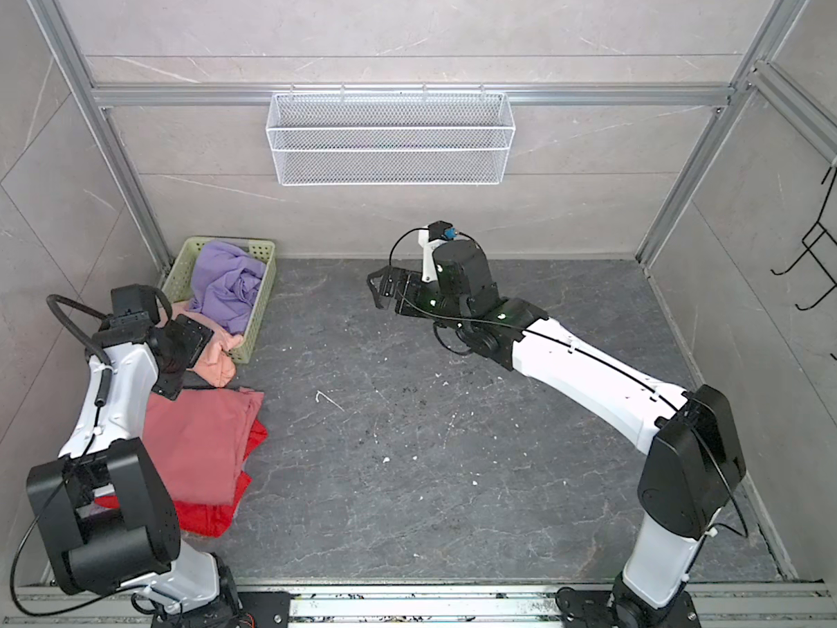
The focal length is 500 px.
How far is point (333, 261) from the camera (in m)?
1.22
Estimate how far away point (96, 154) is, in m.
0.99
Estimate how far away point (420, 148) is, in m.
0.95
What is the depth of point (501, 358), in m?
0.62
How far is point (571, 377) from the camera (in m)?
0.55
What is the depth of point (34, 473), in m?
0.44
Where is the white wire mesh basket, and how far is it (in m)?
(317, 145), 0.953 m
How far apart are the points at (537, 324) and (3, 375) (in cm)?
76.8
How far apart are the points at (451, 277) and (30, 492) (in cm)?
48.1
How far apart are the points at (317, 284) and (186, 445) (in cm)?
46.8
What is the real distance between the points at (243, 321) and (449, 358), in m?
0.43
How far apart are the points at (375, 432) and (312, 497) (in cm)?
16.2
